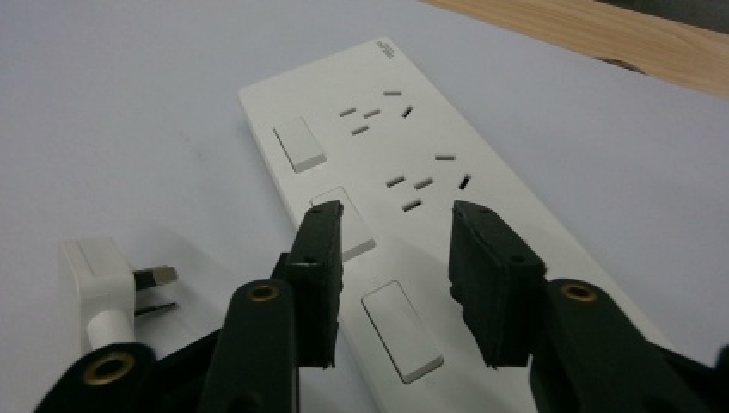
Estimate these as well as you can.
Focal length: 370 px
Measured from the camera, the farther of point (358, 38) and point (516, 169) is point (358, 38).
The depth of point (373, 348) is 11 centimetres.
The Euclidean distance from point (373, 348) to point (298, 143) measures 9 centimetres.
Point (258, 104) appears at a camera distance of 18 centimetres.
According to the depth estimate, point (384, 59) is 19 centimetres from the camera.
